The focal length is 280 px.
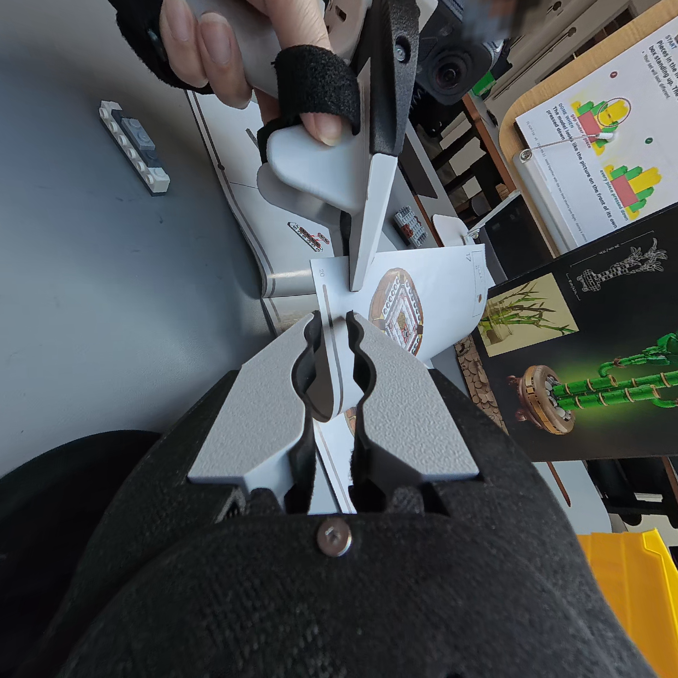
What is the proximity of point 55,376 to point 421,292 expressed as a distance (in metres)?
0.19

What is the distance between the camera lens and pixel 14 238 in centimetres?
11.9

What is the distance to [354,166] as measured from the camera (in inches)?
5.33

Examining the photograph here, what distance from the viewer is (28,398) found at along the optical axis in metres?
0.11

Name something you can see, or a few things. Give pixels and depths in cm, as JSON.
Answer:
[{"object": "part-built lego strip", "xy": [134, 147], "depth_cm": 15.5}, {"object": "worktop", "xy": [91, 293], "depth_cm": 13.0}, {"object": "instruction booklet", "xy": [396, 293], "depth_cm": 17.8}]

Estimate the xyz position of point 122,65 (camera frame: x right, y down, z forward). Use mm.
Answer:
(-139, -176, 182)

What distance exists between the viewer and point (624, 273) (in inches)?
9.87

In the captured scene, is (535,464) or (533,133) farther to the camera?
(535,464)

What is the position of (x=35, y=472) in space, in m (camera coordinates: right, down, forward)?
(-0.098, 0.043, 0.092)

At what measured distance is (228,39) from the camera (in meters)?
0.12

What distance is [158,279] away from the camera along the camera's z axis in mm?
152

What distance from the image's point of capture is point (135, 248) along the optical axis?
0.15m

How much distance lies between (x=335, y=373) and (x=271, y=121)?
136 millimetres

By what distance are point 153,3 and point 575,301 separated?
0.35m

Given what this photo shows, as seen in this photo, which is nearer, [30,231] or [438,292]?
[30,231]

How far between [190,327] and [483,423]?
0.14 meters

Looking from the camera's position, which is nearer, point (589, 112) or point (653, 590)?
point (653, 590)

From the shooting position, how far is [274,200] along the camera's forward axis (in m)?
0.15
